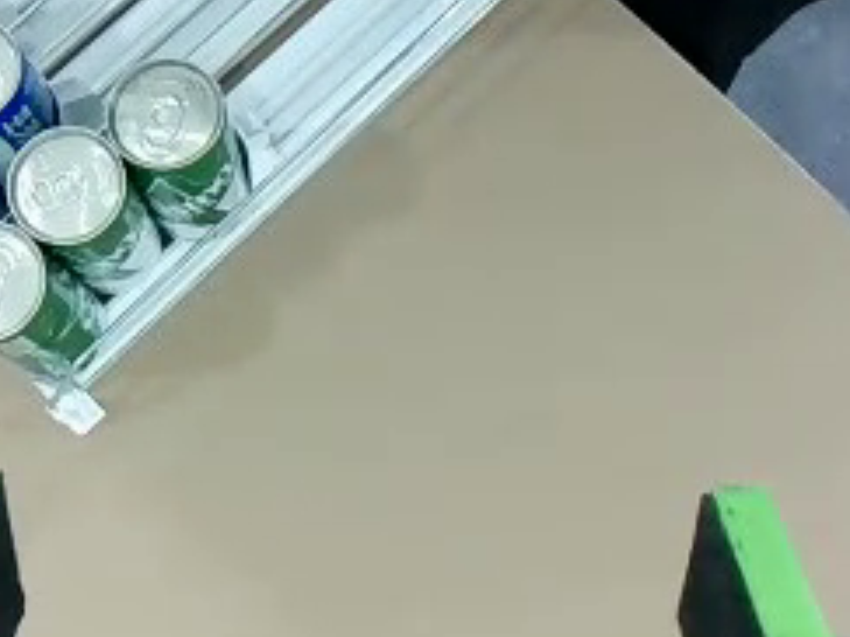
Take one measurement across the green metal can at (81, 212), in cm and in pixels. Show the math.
True span ≈ 4.6 cm
Edge pixels: (48, 246), (125, 170)
Span in the image = √((125 − 48)² + (246 − 170)²) = 108 px
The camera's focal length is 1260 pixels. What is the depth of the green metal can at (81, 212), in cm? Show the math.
Depth = focal length × true span ÷ span in the image = 1260 × 4.6 ÷ 108 = 53.7 cm
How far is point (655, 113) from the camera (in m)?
0.678
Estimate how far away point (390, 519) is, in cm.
61.9
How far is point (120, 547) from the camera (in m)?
0.619
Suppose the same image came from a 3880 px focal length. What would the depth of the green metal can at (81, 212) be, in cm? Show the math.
Depth = focal length × true span ÷ span in the image = 3880 × 4.6 ÷ 108 = 165.3 cm
